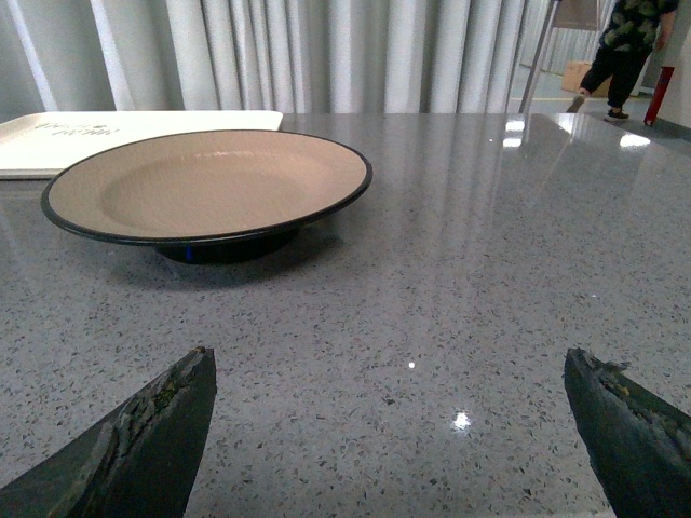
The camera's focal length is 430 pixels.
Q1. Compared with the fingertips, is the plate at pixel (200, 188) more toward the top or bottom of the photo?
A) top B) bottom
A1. A

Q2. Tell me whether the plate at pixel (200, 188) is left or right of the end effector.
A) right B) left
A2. B

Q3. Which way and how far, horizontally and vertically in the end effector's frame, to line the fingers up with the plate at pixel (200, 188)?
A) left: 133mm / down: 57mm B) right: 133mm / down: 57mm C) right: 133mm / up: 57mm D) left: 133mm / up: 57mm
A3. A

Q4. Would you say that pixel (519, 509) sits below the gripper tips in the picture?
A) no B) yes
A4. B

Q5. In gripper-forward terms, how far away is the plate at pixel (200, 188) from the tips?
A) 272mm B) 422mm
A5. A

